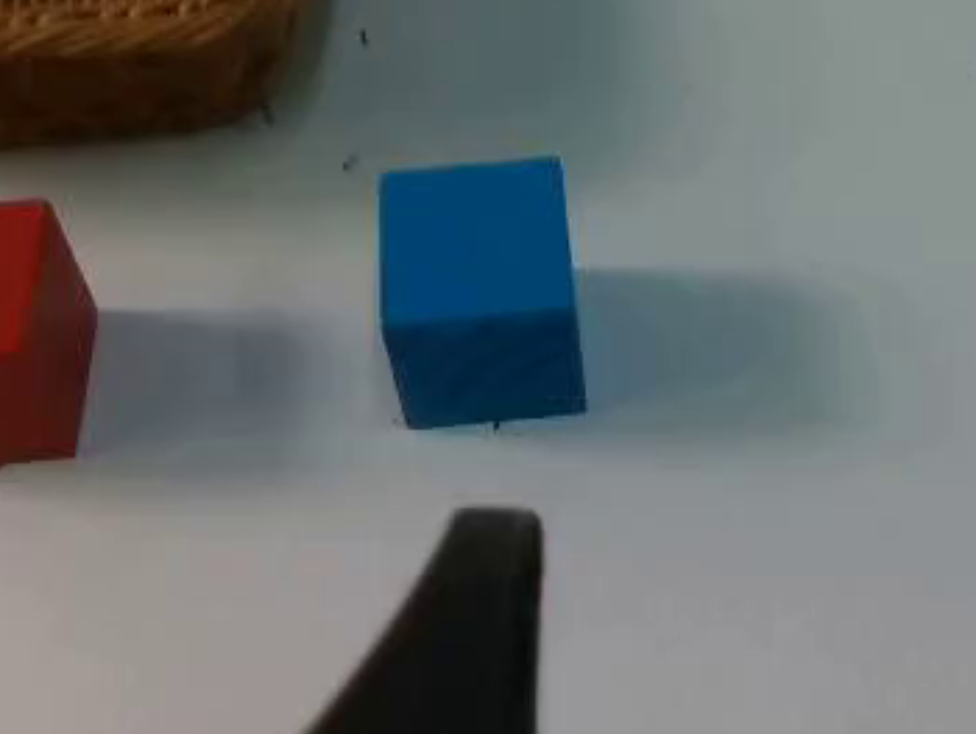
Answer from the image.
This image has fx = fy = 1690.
<question>For a two-finger grasp, how wide is the blue cube near <478, 260>? (Unit: cm) Reply in plain English.</question>
<answer>A grasp on the blue cube near <478, 260> requires a jaw opening of about 4.9 cm.</answer>
<question>What's the camera depth reading for the blue cube near <478, 260>? (Unit: cm) Reply in plain English.</question>
<answer>Along the camera's viewing axis, the blue cube near <478, 260> is 42.9 cm out.</answer>
<question>What size is the blue cube near <478, 260> along its longest edge? (Unit: cm) Reply in plain English.</question>
<answer>Measured end to end, the blue cube near <478, 260> is approximately 6.8 cm.</answer>
